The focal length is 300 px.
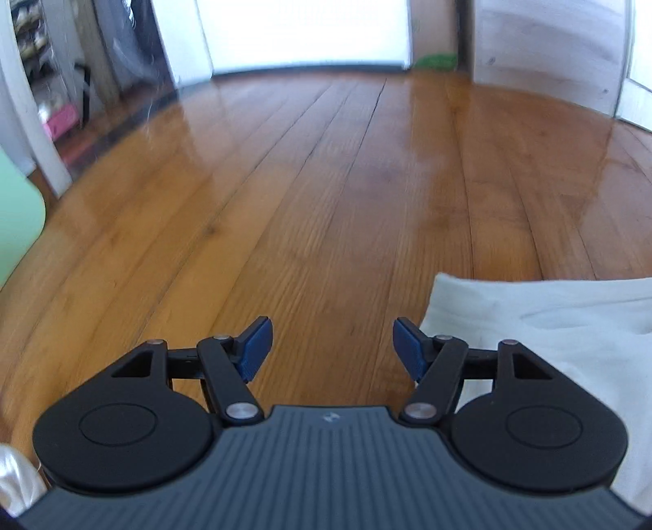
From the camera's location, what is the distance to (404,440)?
5.5 centimetres

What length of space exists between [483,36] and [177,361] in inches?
29.98

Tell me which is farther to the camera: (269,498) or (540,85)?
(540,85)

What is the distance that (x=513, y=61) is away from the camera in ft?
1.56

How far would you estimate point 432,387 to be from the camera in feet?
0.24

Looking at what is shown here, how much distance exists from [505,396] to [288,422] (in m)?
0.05

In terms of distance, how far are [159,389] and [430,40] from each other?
786 mm

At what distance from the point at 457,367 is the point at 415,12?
75.5 cm

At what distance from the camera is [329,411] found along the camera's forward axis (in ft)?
0.21

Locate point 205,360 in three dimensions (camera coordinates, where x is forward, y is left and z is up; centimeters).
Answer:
(8.5, 3.8, -2.9)

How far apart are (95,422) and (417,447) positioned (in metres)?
0.07

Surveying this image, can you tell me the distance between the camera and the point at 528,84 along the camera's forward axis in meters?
0.49

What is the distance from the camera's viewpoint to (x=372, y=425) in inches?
2.35

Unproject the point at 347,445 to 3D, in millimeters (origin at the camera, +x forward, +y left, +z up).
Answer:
(54, -4, -36)

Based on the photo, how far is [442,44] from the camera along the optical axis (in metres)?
0.53

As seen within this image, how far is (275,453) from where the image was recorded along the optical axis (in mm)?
52

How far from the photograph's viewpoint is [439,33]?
0.51 metres

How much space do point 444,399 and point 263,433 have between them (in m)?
0.04

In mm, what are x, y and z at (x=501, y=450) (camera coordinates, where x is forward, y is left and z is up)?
(48, -36, -39)

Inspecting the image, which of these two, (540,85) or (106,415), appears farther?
(540,85)

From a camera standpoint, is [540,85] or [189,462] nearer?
[189,462]
